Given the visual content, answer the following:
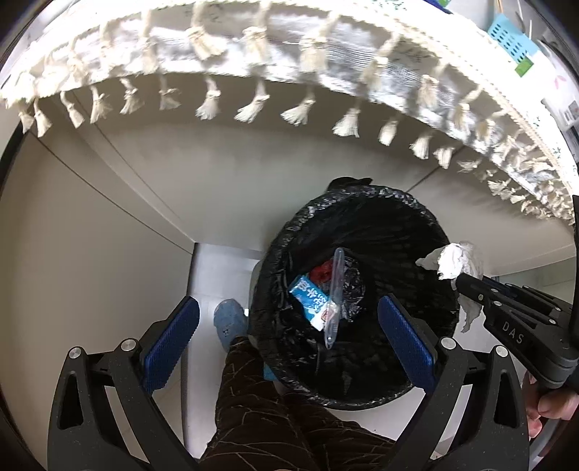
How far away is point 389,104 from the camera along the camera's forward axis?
105 mm

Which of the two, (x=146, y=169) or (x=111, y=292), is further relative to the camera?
(x=111, y=292)

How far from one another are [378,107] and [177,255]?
2.085ft

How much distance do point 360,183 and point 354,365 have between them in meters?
0.276

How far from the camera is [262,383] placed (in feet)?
1.427

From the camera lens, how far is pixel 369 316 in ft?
1.388

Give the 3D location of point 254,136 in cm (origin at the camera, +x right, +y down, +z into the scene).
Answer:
(-3.2, -9.8, 19.7)

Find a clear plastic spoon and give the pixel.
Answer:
(335, 297)

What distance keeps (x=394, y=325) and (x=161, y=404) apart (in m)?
0.758

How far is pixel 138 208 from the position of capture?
364mm

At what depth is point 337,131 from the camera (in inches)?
5.37

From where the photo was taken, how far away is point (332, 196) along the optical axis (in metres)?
0.245

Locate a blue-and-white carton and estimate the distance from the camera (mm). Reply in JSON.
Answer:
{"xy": [309, 301], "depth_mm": 432}

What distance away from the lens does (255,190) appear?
0.316 metres

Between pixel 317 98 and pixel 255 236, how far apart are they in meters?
0.466

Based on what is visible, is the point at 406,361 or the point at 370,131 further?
the point at 370,131

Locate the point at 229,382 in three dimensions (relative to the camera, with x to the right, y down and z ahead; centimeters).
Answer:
(-14.1, 35.0, 44.8)

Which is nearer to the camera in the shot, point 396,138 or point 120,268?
point 396,138

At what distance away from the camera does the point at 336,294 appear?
434mm
